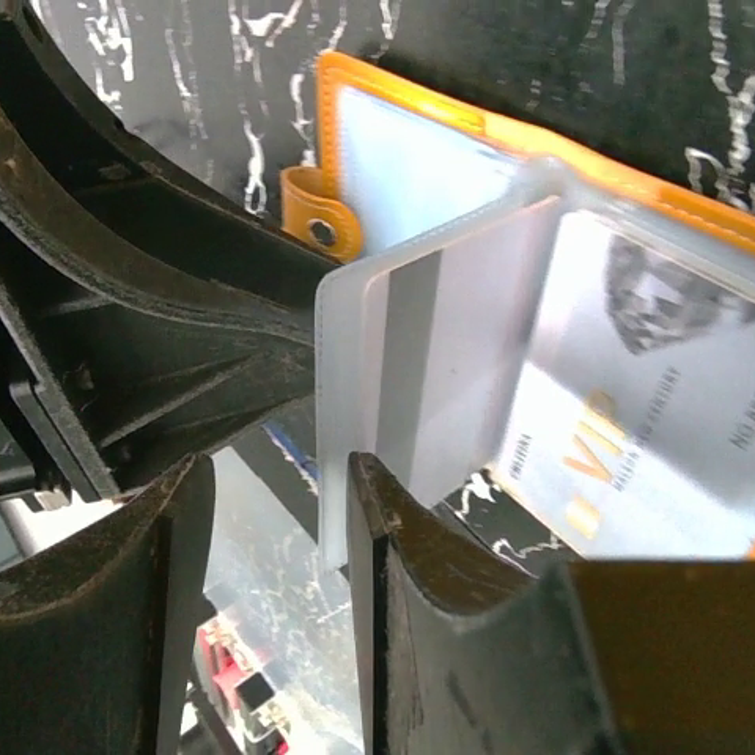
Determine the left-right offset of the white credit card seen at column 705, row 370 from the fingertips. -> 82 millimetres right
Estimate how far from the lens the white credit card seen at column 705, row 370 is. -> 127 millimetres
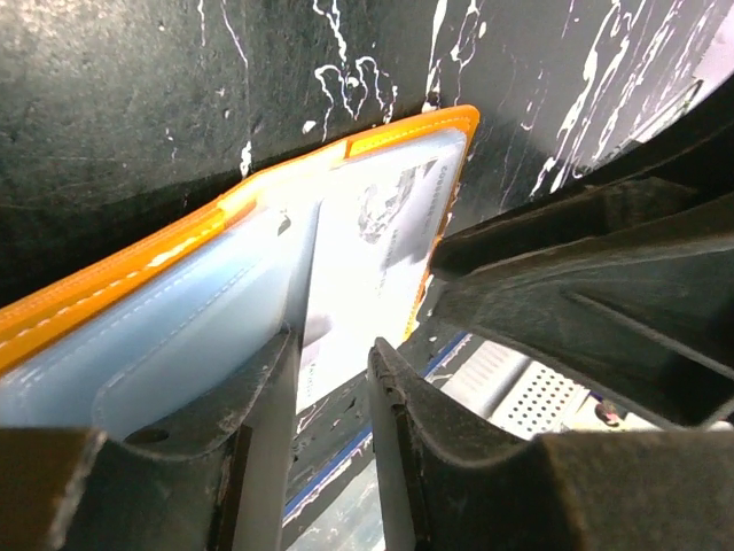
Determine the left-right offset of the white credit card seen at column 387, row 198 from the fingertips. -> 16 millimetres right
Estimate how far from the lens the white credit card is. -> 137 millimetres
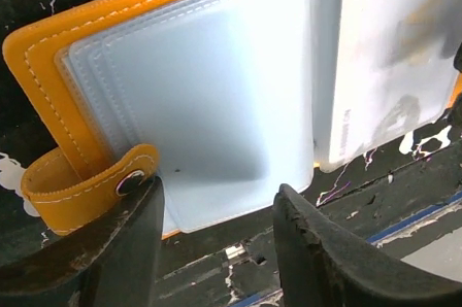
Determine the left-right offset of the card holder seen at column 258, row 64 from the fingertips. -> 13 millimetres right
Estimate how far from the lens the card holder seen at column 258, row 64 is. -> 126 millimetres
